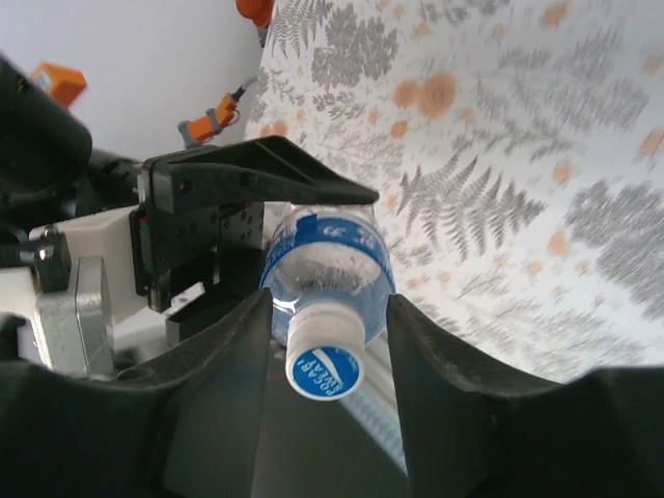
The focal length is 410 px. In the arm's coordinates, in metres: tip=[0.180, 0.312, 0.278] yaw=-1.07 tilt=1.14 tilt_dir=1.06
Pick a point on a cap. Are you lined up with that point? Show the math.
Cap: at (324, 358)
Where the gripper would land if it went straight down: (583, 274)
Offset right in the image ~ 0.006 m (measured in the arm's xy plane; from this camera angle, the point appears left of the landing spot)
Offset up in the image ~ -0.019 m
Image right, in the arm's axes = (cos(yaw), sin(yaw)) = (cos(-1.07), sin(-1.07)) = (0.480, -0.877)
Image up, in the arm's axes = (-sin(yaw), cos(yaw)) = (0.877, 0.480)
Move = offset right * image right + offset up * image up = 0.006 * (0.480, -0.877) + (-0.019) * (0.877, 0.480) = (-0.014, -0.014) m
Goal = tip + move = (0.180, 0.312) + (-0.014, -0.014) = (0.166, 0.298) m
Length of the move = sqrt((-0.014)**2 + (-0.014)**2) = 0.01980 m
Lined up (within 0.02 m)? 0.01980 < 0.02, so yes
